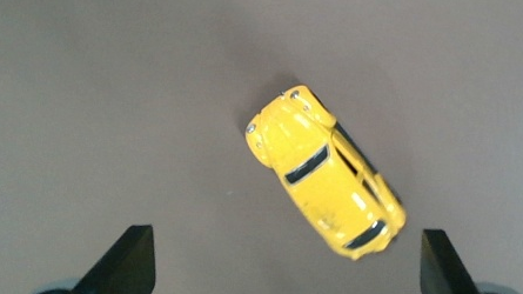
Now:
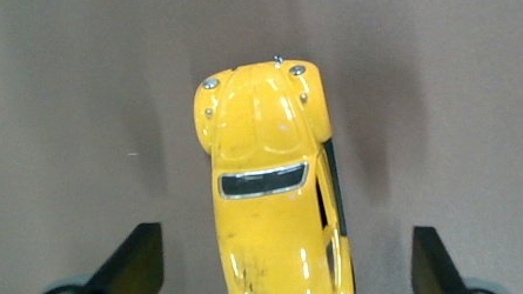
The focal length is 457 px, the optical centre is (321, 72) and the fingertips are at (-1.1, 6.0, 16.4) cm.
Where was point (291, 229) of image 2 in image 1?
[336, 183]
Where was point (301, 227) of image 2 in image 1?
[341, 180]
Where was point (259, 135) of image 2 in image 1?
[292, 143]
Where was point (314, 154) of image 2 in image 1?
[328, 136]
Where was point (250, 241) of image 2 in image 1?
[318, 201]
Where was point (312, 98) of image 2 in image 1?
[311, 106]
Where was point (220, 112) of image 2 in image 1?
[265, 141]
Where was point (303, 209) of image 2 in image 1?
[337, 170]
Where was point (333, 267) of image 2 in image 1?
[373, 193]
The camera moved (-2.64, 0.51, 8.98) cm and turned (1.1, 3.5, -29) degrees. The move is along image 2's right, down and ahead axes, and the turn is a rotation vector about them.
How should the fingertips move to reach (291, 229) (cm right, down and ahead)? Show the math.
Same point in image 1: (336, 183)
Lens distortion: small
With the camera's turn undone = (336, 183) rotated by (-1.1, -3.5, 29) degrees = (251, 179)
Shift in y = 179 - 229 = -50 px
Pixels from centre = 179 - 72 = 107 px
Depth = (focal length * move down - pixels from centre * move ahead) / shift = (457 * 0.51 - 107 * 8.98) / (-50) = (233.07 - 960.86) / (-50) = -727.79 / (-50) = 14.6 cm
Right of the camera = (x - centre x) * depth / focal length = (291 - 321) * 14.6 / 457 = -1.0 cm
Down from the camera = (y - centre y) * depth / focal length = (229 - 72) * 14.6 / 457 = 5.0 cm
Offset = (right, down, depth) - fingertips = (-1.0, 5.0, 14.6) - (-1.1, 6.0, 16.4) = (0.1, -1.0, -1.8) cm
If I closed now, would that point be between the fingertips? maybe
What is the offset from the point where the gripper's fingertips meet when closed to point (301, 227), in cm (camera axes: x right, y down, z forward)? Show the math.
Same point in image 1: (341, 180)
Lens distortion: small
With the camera's turn undone = (341, 180) rotated by (-1.1, -3.5, 29) degrees = (257, 178)
Shift in y = 178 - 227 = -49 px
Pixels from centre = 178 - 72 = 106 px
Depth = (focal length * move down - pixels from centre * move ahead) / shift = (457 * 0.51 - 106 * 8.98) / (-49) = (233.07 - 951.88) / (-49) = -718.81 / (-49) = 14.7 cm
Right of the camera = (x - centre x) * depth / focal length = (301 - 321) * 14.7 / 457 = -0.6 cm
Down from the camera = (y - centre y) * depth / focal length = (227 - 72) * 14.7 / 457 = 5.0 cm
Offset = (right, down, depth) - fingertips = (-0.6, 5.0, 14.7) - (-1.1, 6.0, 16.4) = (0.5, -1.0, -1.7) cm
If I closed now, would that point be between the fingertips? maybe
